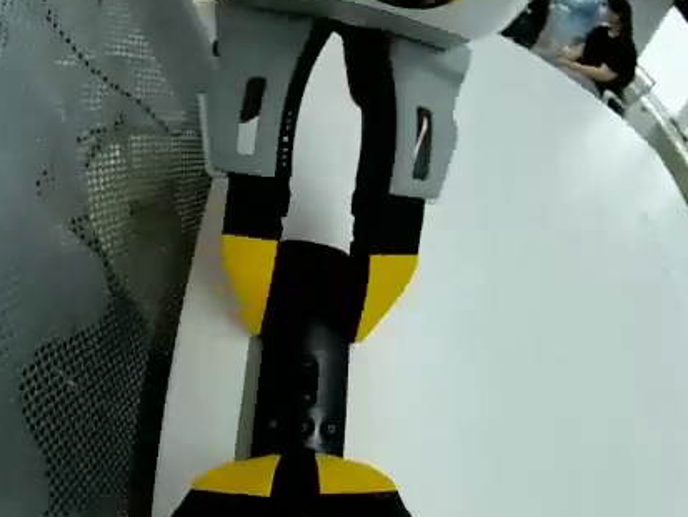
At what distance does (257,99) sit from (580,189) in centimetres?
37.5

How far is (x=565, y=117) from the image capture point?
44.9cm

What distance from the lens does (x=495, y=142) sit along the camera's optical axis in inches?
12.14

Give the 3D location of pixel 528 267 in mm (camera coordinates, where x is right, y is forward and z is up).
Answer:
(137, 234, -4)

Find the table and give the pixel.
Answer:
(537, 274)

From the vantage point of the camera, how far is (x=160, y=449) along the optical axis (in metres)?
0.12

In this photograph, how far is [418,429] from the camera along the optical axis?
15.5 cm

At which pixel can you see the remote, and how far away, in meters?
(299,376), 0.139 meters

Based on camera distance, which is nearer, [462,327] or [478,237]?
[462,327]

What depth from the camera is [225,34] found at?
3.81 inches

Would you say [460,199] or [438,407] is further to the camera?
[460,199]

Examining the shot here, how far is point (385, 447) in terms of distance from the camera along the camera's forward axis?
0.479ft

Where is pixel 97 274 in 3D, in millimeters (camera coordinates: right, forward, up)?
(-135, 160, -7)

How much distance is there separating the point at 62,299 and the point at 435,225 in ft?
0.74

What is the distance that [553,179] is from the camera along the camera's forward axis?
0.32 meters

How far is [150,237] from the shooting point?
0.19 meters

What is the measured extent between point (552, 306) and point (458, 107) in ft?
0.69

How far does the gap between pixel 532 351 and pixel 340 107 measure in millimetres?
222

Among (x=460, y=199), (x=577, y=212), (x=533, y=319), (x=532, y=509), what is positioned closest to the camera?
(x=532, y=509)
